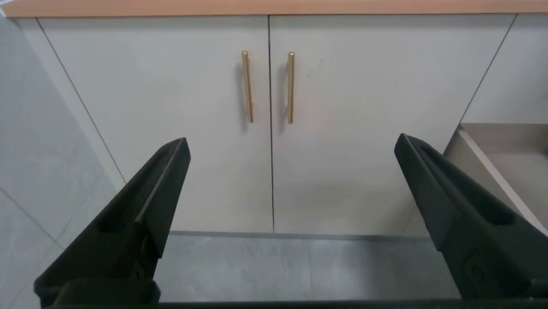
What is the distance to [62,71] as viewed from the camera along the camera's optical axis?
18.86 inches

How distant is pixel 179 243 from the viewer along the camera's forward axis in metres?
0.878

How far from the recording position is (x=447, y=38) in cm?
43.4

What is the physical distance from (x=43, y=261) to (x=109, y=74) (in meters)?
0.368

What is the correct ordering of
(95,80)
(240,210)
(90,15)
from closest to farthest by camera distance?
(90,15) < (95,80) < (240,210)

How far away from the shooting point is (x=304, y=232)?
816mm

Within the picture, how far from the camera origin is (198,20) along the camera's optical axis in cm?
41.6

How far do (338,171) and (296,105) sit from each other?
0.680 ft

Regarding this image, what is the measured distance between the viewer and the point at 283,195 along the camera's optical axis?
27.56 inches

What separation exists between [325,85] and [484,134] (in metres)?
0.385

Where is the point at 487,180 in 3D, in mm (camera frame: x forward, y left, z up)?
(539, -423, -43)

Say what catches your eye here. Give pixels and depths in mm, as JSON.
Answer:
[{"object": "cabinet doors", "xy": [274, 129], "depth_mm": 558}]

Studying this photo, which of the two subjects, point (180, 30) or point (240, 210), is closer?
point (180, 30)

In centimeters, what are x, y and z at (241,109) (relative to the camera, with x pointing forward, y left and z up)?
(52.7, 6.3, 9.4)

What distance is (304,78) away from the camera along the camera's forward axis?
48.3 centimetres

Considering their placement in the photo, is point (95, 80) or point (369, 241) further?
point (369, 241)

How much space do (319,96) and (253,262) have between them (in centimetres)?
56.5

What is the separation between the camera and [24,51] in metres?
0.436
